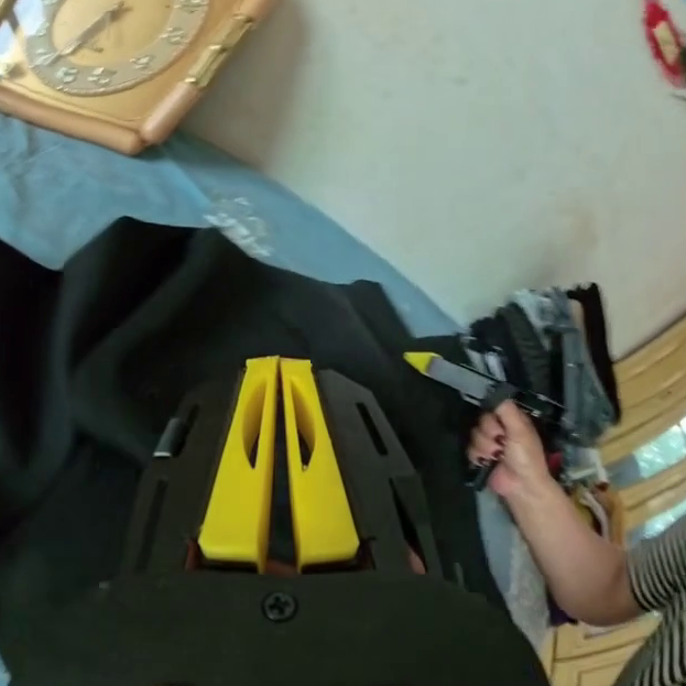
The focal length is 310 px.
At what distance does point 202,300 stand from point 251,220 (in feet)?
0.95

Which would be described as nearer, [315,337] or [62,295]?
[62,295]

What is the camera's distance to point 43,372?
16.3 centimetres

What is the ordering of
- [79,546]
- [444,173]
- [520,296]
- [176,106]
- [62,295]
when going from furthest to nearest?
[520,296], [444,173], [176,106], [62,295], [79,546]

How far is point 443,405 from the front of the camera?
46.7cm

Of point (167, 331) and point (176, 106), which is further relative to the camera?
point (176, 106)

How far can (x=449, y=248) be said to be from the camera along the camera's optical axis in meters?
0.89

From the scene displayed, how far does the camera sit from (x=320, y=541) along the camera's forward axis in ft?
0.20

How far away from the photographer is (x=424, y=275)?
96.1 centimetres

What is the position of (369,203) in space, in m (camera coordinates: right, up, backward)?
(0.076, 0.350, -0.750)

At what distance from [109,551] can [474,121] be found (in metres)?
0.92

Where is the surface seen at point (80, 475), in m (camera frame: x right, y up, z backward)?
(-0.180, -0.091, -0.152)

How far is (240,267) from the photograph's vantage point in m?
0.32

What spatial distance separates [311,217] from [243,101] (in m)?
0.29

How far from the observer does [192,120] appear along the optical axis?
51.5 cm

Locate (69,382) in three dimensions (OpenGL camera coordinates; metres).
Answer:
(-0.191, -0.025, -0.162)

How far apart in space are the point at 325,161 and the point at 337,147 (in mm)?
44

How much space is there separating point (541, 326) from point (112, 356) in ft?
3.49

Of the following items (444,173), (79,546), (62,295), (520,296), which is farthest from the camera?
(520,296)

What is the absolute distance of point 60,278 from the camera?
0.660 ft

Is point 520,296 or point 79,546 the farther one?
point 520,296

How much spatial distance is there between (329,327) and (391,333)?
13.5 cm

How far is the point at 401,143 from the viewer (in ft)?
2.09
